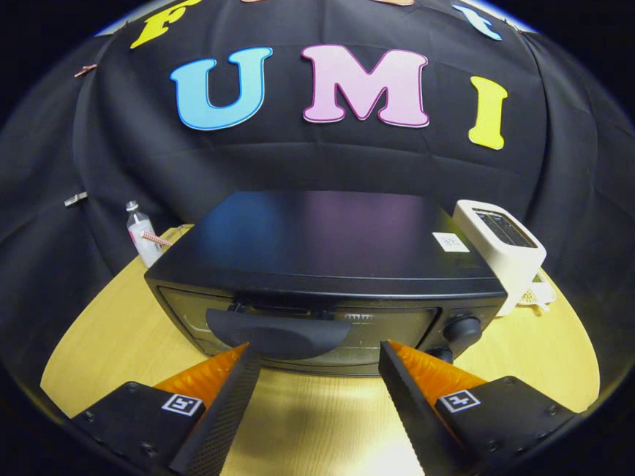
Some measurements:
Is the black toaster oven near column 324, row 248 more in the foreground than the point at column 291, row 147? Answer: yes
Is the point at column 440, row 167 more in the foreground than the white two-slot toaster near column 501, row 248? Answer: no
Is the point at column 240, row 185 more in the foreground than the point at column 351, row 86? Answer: no
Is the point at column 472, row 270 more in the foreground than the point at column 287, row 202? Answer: yes
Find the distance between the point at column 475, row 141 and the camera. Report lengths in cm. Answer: 57 centimeters
